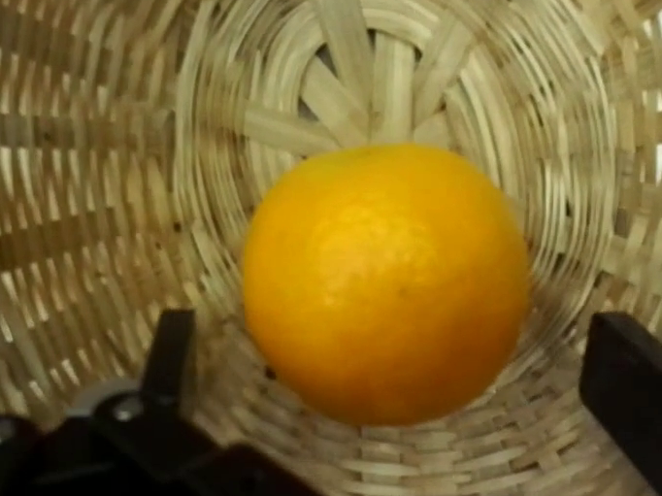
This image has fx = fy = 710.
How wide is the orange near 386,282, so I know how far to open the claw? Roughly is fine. 5 cm
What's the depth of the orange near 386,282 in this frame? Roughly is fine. 12 cm
